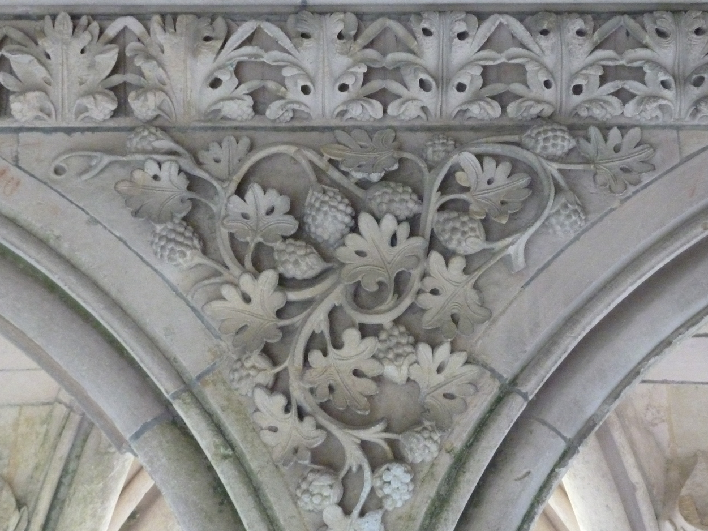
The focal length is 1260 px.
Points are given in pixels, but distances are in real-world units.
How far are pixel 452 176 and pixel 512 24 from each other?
0.29m

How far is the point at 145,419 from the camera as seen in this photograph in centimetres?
205

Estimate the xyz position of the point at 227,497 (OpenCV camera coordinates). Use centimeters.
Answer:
(-20, 37, 202)

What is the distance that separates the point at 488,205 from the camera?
213 centimetres

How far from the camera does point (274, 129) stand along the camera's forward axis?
219 centimetres

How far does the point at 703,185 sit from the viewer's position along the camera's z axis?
216cm

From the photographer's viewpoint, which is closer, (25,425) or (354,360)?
(354,360)

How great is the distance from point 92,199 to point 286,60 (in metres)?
0.40

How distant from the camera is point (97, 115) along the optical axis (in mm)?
2150

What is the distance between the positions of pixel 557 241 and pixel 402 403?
0.38 m

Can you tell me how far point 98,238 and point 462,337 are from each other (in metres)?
0.63

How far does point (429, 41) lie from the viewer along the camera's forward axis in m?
2.18

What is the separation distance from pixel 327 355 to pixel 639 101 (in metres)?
0.70

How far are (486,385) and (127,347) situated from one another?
0.59 m

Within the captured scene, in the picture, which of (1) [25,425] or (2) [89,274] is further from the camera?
(1) [25,425]

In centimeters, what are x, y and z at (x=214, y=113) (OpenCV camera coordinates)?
(-24, -26, 217)

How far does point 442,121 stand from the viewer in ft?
7.19

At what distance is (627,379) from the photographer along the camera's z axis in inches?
82.8

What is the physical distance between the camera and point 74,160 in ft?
7.06

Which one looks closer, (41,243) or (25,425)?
(41,243)

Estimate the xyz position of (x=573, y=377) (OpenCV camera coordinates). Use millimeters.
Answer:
(365, 186, 2093)
